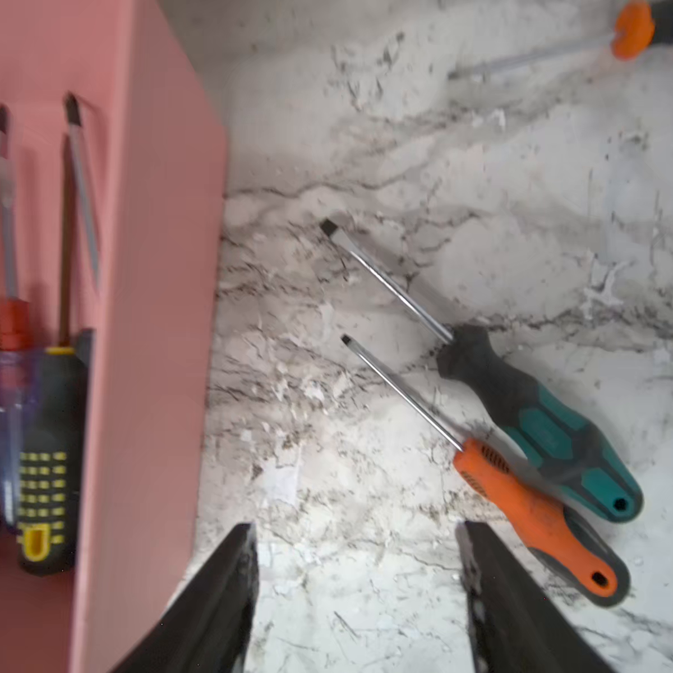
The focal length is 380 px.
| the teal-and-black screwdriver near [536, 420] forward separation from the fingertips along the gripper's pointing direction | 6.1cm |
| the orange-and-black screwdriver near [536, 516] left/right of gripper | Right |
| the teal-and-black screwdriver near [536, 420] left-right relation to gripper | Right |
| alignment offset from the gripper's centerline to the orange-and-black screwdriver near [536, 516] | 7.8cm to the right / 4.6cm down |
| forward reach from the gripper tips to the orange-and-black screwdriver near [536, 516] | 4.8cm |
